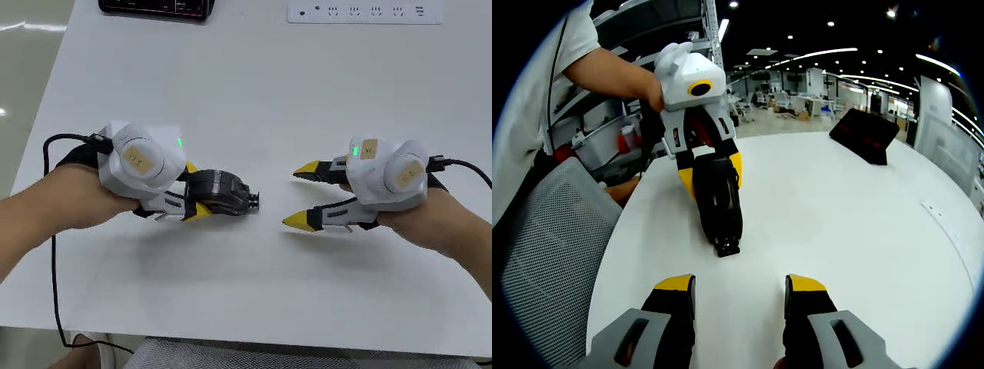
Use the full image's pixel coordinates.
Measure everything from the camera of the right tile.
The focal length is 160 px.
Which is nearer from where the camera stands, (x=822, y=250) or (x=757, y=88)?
(x=822, y=250)

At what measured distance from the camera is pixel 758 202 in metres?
0.231

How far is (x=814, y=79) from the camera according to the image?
4085 millimetres

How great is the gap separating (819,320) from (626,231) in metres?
0.271

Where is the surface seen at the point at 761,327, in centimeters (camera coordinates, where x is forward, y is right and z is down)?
(10.0, 1.7, 10.8)

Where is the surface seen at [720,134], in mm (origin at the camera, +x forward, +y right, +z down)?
(207, -26, -81)

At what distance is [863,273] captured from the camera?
11.8 centimetres

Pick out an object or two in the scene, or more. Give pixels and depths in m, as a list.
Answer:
- tape measure (718, 201): 0.161 m

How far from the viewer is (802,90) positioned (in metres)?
4.592

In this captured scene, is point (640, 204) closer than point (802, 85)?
Yes

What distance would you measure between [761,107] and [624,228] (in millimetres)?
5590

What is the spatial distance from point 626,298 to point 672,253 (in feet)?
0.272

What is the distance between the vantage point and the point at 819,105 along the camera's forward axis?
11.463ft

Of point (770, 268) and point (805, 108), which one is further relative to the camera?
point (805, 108)

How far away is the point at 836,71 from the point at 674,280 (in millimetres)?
6622

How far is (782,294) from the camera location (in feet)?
0.404

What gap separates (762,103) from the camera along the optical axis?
4861mm

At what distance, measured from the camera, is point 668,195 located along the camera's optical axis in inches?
11.22
